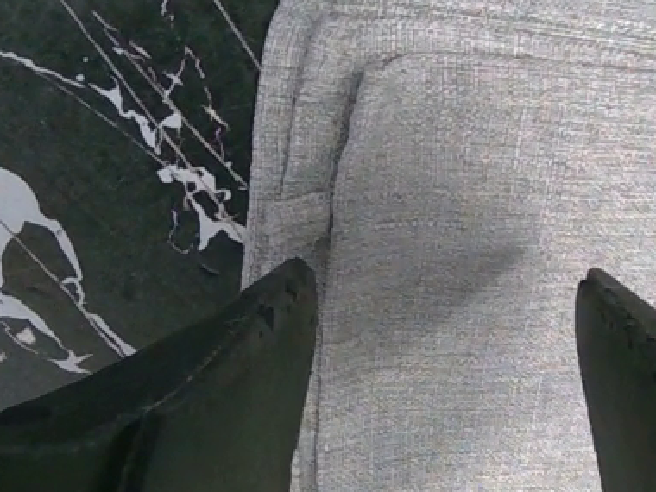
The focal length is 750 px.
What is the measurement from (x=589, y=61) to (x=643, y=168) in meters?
0.029

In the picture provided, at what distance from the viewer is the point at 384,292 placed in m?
0.169

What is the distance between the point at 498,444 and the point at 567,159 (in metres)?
0.076

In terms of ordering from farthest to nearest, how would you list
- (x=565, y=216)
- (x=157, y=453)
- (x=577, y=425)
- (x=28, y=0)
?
(x=577, y=425)
(x=565, y=216)
(x=28, y=0)
(x=157, y=453)

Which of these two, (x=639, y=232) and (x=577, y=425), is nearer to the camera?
(x=639, y=232)

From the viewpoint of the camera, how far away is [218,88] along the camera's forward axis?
0.485 feet

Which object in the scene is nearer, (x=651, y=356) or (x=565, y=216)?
(x=651, y=356)

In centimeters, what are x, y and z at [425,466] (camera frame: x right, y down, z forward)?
(2.5, 5.5, 18.9)

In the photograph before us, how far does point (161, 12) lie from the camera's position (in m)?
0.141

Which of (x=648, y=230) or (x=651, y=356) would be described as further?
(x=648, y=230)

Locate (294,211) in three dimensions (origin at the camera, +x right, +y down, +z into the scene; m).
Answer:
(-0.006, -0.007, 0.157)

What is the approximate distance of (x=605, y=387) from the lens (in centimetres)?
11.0

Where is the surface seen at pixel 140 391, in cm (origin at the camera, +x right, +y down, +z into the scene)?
(-2.0, 1.6, 8.9)

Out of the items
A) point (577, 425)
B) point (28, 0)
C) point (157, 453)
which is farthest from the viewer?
point (577, 425)

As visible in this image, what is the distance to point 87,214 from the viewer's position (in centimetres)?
15.6

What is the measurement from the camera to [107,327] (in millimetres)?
167

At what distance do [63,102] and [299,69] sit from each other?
44 mm

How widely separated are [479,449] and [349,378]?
0.131 feet

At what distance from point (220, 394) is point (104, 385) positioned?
0.013m

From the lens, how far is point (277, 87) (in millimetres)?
146

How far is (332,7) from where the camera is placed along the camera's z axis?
0.139m

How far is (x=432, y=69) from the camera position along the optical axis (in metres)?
0.145

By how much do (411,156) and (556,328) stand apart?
57mm
